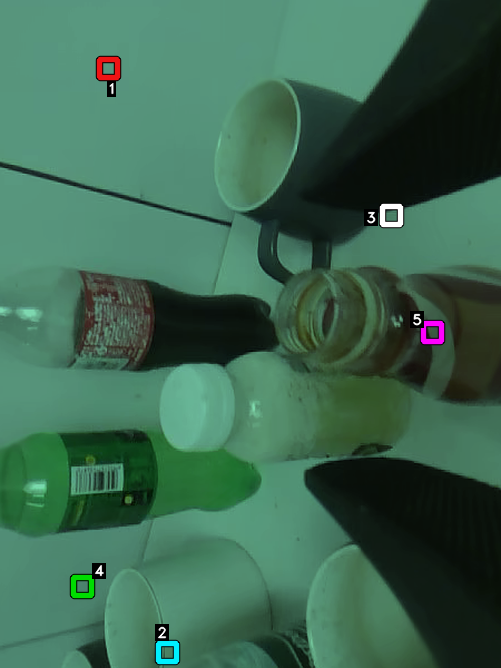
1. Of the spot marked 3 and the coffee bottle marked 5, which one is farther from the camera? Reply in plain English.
Farther: the spot marked 3
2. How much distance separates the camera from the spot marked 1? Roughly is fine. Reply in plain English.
The camera is 0.36 meters from the spot marked 1.
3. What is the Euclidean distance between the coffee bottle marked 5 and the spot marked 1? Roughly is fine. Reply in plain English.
Straight line: 0.29 meters.
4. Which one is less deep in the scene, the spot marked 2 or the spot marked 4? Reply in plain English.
The spot marked 2, by the look of it.
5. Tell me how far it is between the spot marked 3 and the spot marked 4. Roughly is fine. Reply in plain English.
Looks like 0.41 meters.
